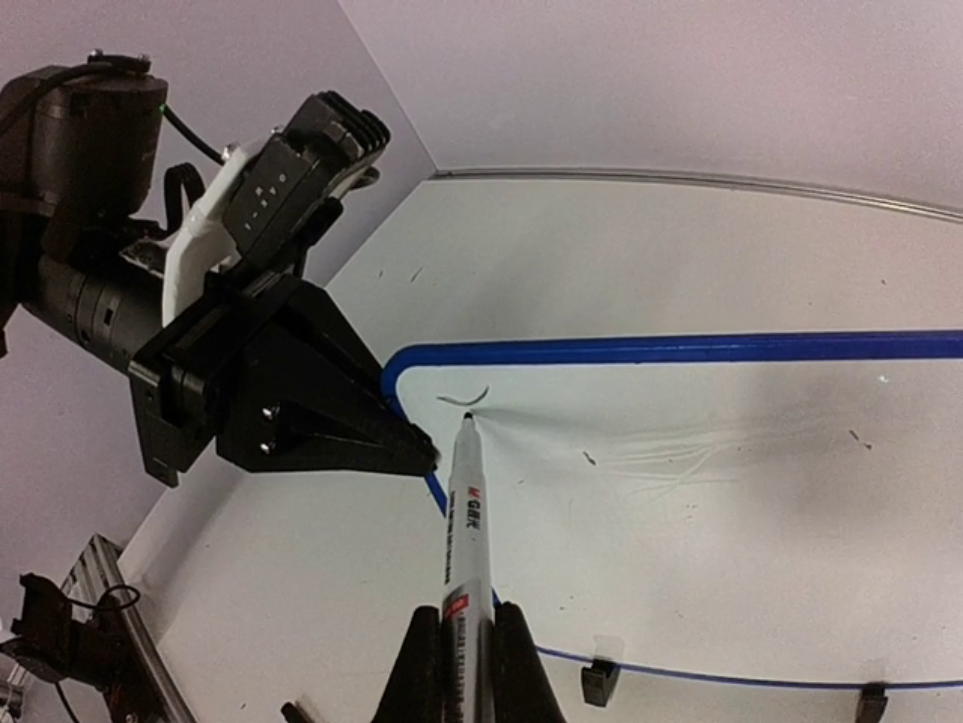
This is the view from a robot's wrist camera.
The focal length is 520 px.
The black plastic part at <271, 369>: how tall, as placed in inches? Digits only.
10.6

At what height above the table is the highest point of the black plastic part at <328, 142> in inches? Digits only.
11.7

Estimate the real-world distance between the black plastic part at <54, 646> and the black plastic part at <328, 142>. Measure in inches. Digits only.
19.7

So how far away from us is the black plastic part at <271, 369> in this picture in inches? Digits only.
6.6

